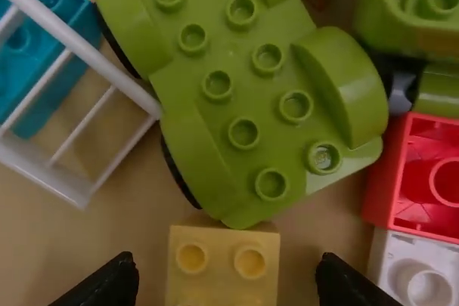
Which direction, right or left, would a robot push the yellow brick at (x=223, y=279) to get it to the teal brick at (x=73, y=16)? left
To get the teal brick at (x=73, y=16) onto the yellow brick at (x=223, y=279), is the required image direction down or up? down
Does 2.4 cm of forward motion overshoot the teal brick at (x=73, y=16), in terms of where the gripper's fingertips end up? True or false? false
